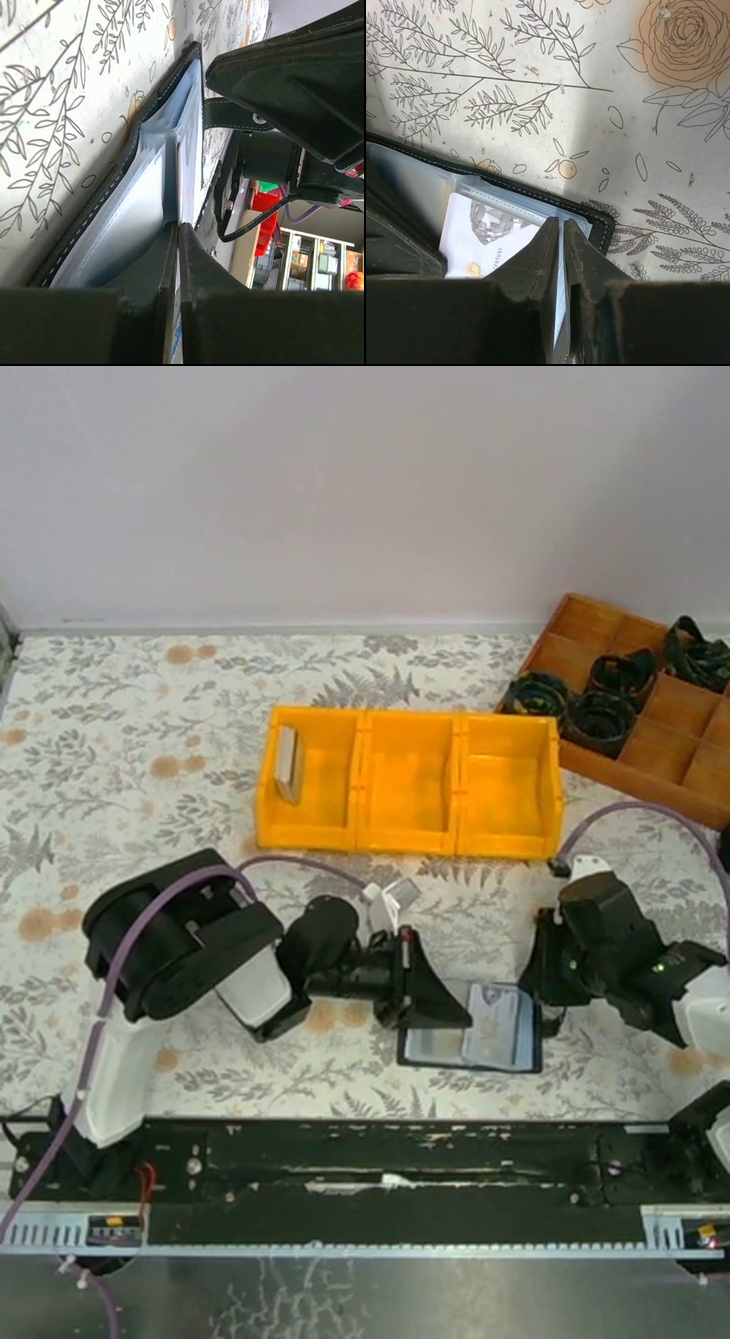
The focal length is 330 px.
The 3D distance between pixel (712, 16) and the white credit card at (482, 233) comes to fourteen centimetres.
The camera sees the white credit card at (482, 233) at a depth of seventeen centimetres.
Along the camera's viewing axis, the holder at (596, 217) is sixteen centimetres out.
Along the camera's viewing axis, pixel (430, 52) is seventeen centimetres out.
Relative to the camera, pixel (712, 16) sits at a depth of twelve centimetres.
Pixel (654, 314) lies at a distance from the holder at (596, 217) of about thirteen centimetres.
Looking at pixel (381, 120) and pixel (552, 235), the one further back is pixel (381, 120).
